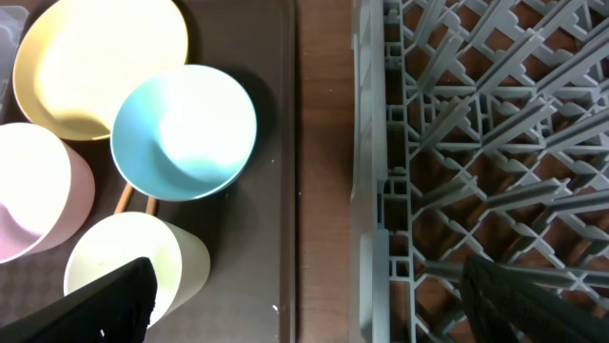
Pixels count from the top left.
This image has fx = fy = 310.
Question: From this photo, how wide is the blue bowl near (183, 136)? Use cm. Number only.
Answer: 11.7

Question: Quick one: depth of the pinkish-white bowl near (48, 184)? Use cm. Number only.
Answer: 29.3

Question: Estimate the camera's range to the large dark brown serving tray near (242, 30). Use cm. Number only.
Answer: 32.9

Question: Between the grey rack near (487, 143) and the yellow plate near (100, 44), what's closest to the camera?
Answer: grey rack

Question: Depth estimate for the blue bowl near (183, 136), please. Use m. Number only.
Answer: 0.290

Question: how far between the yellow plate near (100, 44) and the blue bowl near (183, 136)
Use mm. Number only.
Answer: 160

